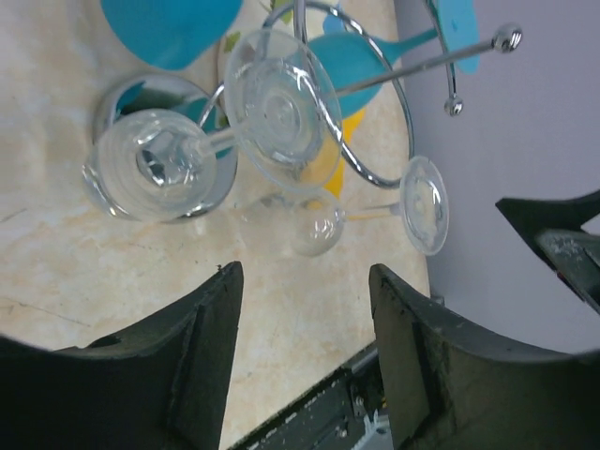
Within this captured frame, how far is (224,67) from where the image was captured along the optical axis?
0.400 meters

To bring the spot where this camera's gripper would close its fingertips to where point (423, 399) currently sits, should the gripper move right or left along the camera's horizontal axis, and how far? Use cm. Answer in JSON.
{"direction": "right", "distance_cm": 2.5}

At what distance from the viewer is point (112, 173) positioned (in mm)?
203

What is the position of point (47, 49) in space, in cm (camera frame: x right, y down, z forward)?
(-20.9, -14.3, 29.3)

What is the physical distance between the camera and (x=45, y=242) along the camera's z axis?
0.285 m

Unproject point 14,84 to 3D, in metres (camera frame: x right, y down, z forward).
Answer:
(-0.221, -0.107, 0.276)

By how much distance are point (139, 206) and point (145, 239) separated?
147 millimetres

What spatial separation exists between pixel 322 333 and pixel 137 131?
405 mm

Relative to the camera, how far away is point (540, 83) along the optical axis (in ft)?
2.244

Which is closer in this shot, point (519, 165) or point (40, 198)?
point (40, 198)

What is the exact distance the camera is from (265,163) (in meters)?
0.150

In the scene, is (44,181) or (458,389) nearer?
(458,389)

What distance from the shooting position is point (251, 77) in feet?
0.465

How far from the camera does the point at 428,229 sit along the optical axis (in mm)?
259

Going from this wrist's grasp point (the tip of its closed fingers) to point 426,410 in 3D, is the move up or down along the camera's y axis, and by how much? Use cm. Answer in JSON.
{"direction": "down", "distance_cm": 2.1}

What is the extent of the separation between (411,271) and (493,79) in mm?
424

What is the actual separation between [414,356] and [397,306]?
0.061 feet

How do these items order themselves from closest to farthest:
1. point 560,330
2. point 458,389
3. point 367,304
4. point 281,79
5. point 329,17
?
1. point 458,389
2. point 281,79
3. point 329,17
4. point 367,304
5. point 560,330

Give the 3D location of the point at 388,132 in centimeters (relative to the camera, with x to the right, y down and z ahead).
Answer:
(16.6, -18.4, 72.3)

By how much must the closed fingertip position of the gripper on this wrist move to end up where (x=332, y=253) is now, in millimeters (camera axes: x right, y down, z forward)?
(41, 24, 413)

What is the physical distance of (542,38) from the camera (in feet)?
2.206

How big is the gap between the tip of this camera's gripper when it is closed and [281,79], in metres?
0.082

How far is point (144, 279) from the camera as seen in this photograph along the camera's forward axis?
342 millimetres

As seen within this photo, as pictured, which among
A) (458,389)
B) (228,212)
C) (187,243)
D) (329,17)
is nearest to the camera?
(458,389)

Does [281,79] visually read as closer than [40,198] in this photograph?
Yes

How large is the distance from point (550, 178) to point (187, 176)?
28.43 inches

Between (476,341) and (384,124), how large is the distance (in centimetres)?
68.7
